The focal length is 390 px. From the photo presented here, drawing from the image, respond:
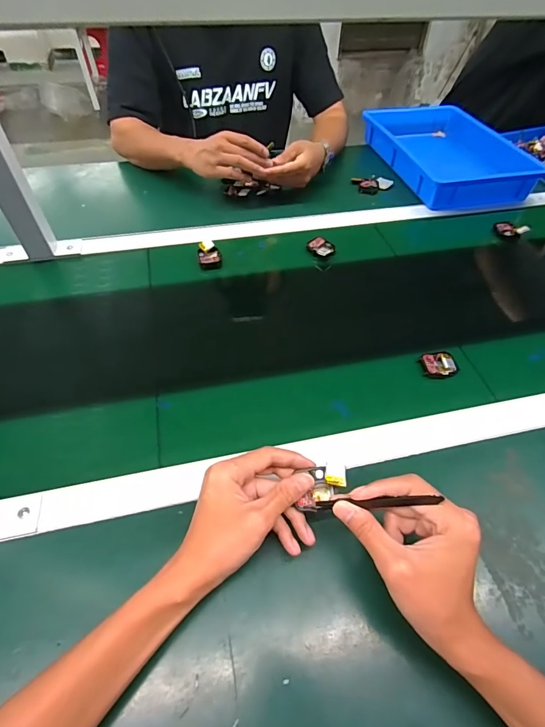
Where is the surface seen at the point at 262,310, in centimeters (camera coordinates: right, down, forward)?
(-3.2, -17.4, 126.3)

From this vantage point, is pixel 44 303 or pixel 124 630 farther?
pixel 44 303

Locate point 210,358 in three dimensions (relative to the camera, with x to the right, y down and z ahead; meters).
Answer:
(-0.200, -0.019, 1.243)

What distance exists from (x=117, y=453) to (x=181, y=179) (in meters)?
0.658

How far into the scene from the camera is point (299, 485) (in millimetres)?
339

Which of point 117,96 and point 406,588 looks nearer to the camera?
point 406,588

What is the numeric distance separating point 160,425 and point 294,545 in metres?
0.206

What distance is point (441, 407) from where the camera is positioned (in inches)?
18.51

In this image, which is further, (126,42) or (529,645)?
(126,42)

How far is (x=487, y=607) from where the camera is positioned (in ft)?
1.115

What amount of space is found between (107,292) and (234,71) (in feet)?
1.915

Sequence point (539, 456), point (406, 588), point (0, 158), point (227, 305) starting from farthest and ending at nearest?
point (227, 305)
point (0, 158)
point (539, 456)
point (406, 588)

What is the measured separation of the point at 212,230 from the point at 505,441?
1.730ft

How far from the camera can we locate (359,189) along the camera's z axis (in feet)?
2.538

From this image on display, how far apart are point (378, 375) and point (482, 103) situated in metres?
0.982

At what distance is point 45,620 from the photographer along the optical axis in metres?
0.333

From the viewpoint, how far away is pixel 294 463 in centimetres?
35.8

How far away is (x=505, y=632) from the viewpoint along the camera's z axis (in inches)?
12.97

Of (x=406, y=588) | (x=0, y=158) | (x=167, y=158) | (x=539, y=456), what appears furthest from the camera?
(x=167, y=158)

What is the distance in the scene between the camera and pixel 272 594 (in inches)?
13.58

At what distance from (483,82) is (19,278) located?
1.186 meters

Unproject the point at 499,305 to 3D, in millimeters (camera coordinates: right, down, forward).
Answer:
(719, -184, 1206)

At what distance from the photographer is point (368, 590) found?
34.6cm
